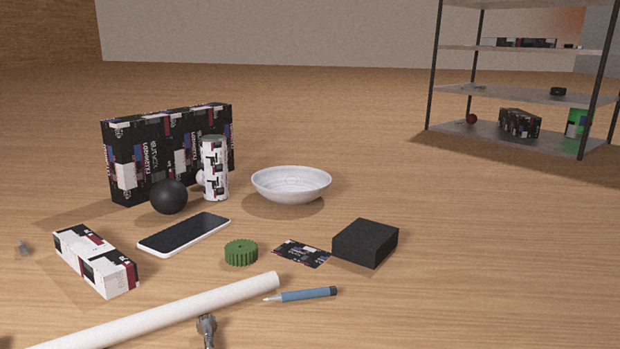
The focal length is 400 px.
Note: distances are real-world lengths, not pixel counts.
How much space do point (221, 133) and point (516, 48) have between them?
0.951 meters

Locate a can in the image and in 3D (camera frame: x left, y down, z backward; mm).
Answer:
(214, 167), at (191, -13, -810)

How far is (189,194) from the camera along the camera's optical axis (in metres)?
0.877

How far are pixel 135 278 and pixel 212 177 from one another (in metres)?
0.303

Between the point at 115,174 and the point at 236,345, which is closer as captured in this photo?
the point at 236,345

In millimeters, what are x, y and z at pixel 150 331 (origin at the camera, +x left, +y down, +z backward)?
(182, 179, -461)

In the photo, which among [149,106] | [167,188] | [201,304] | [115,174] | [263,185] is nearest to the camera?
[201,304]

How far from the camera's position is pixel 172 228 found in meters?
0.704

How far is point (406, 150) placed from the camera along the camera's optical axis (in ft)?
4.123

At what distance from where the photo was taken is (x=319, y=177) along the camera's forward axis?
902mm

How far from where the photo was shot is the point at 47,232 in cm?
69.7

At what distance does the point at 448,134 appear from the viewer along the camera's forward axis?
1.480 meters

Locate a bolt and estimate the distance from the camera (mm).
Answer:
(207,329), 451 mm

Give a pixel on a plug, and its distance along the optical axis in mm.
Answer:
(23,248), 617 mm

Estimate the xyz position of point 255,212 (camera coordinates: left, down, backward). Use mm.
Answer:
(107, 74, -794)

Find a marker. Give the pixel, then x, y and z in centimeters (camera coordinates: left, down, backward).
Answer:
(304,294), at (0.8, 15.7, -52.6)

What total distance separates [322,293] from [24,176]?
0.832 metres

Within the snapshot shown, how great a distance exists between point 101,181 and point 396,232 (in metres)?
0.692

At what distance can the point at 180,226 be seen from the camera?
0.709 metres

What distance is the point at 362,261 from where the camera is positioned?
611 mm

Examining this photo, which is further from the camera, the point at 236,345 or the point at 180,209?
the point at 180,209
